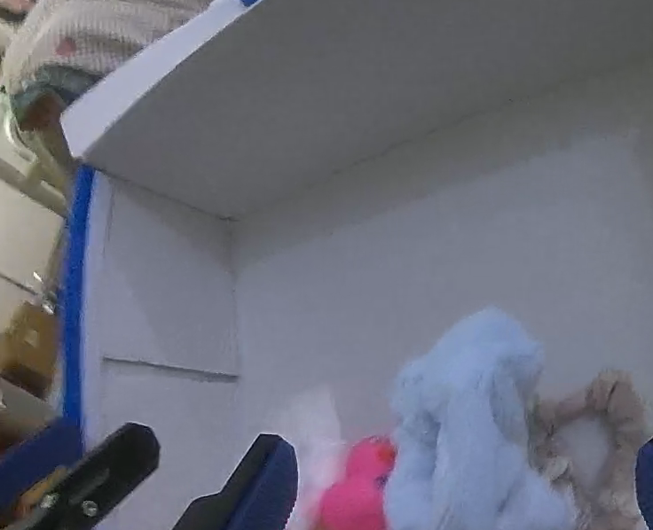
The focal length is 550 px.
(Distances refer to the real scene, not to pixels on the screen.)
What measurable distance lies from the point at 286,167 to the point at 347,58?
0.313 feet

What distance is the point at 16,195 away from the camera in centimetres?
253.1

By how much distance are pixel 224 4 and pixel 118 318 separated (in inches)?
11.78

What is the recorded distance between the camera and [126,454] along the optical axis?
0.554 ft

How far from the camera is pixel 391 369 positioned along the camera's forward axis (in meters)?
0.261

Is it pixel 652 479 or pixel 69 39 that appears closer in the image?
pixel 652 479

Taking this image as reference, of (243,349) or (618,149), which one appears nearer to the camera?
(618,149)

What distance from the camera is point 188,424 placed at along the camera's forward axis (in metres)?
0.298

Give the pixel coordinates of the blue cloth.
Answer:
[475, 487]

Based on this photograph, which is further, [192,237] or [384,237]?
[192,237]

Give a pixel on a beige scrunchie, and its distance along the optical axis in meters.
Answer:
(603,469), 0.179 meters

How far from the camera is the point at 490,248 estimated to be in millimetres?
241

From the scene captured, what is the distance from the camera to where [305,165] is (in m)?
0.311

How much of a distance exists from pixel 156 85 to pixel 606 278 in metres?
0.219

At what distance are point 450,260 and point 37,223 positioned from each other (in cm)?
285.6

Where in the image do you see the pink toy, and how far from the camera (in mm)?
[359,491], 218 mm

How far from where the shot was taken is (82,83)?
1.813 feet

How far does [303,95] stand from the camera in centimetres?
25.2

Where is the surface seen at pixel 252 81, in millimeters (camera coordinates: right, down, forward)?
(-37, -84, 242)

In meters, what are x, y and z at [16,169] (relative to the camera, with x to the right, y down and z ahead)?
(-1.675, -0.509, 2.528)
